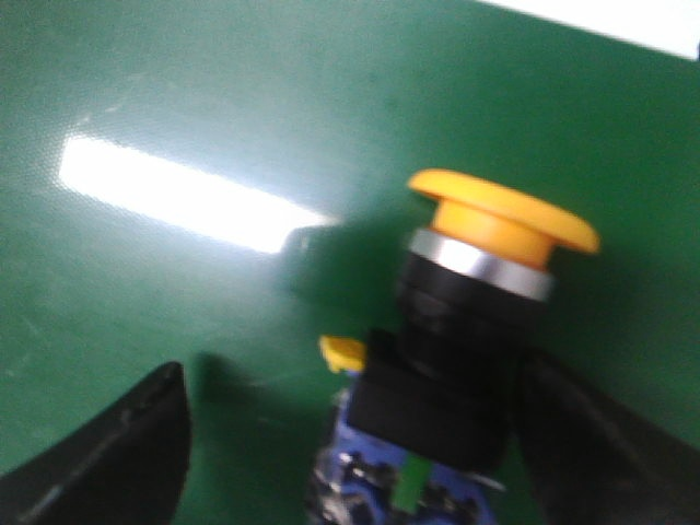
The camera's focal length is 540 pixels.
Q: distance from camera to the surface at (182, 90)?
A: about 13.5 centimetres
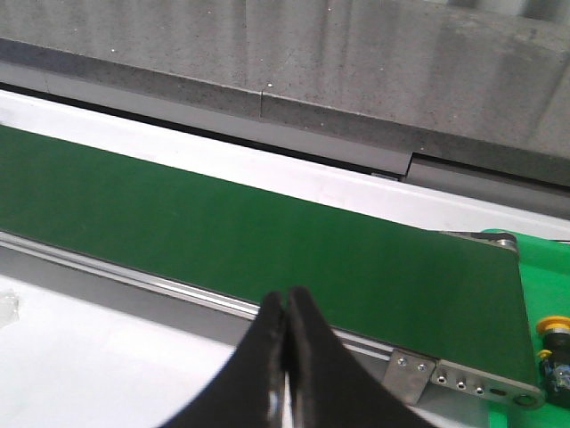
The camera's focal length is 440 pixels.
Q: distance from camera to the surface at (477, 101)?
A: about 64.1 centimetres
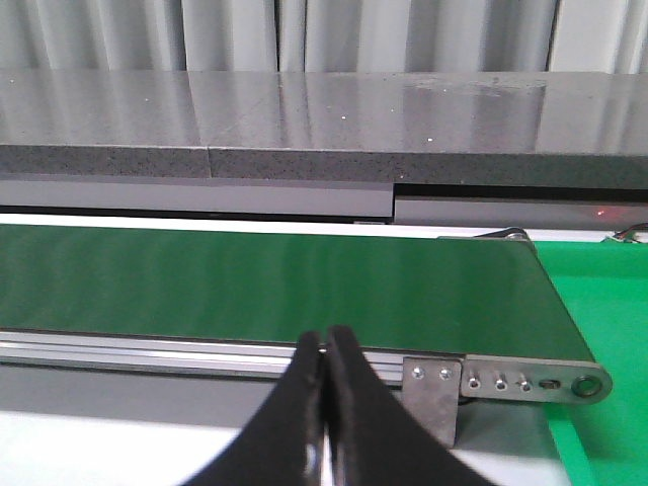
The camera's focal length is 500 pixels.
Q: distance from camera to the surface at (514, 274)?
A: about 36.9 centimetres
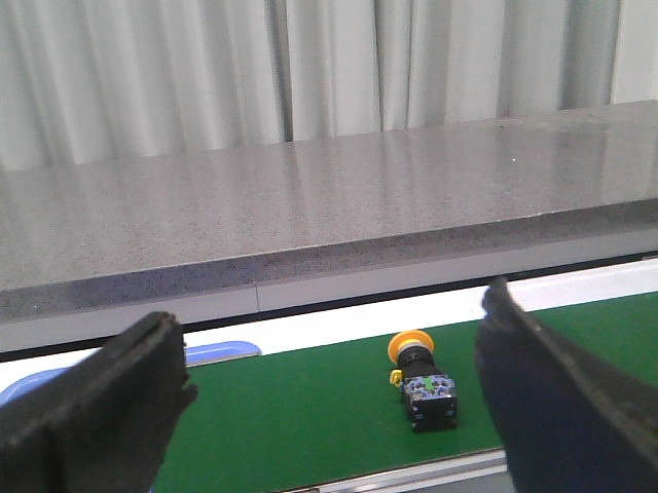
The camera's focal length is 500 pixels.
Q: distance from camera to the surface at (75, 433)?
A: about 7.2 centimetres
